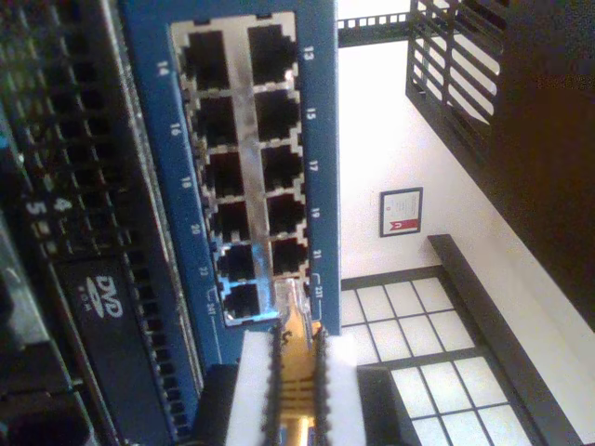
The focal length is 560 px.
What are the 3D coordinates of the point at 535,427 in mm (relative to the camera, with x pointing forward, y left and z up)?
(3391, -1372, -1232)

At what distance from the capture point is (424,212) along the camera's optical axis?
473.1 cm

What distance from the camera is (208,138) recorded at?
0.136 m

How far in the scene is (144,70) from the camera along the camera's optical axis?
12.0 centimetres

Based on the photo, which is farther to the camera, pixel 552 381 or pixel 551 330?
pixel 551 330

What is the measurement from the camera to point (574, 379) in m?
3.719

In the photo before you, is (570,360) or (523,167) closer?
(523,167)

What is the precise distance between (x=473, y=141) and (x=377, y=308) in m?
4.147

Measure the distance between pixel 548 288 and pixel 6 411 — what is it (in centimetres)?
444.3

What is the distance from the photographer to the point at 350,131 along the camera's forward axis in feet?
13.675

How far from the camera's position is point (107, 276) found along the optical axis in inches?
5.41

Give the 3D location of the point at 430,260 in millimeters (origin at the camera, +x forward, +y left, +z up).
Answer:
(4991, -1115, -351)

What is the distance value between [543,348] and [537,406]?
0.592 metres

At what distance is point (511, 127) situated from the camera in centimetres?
37.8

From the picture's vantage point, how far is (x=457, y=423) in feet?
11.492

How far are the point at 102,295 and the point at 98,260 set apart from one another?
0.011 meters

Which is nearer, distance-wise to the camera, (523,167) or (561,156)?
(561,156)
